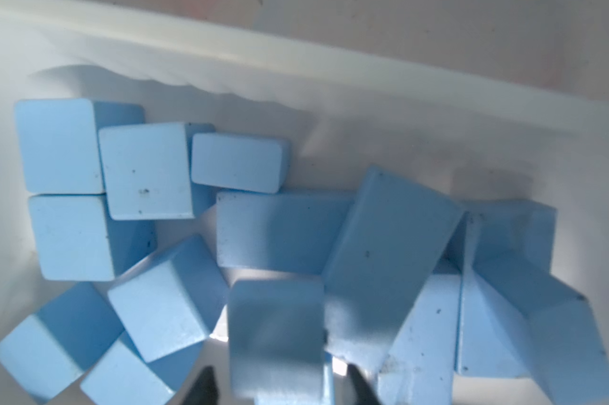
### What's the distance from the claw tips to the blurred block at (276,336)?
1.1 centimetres.

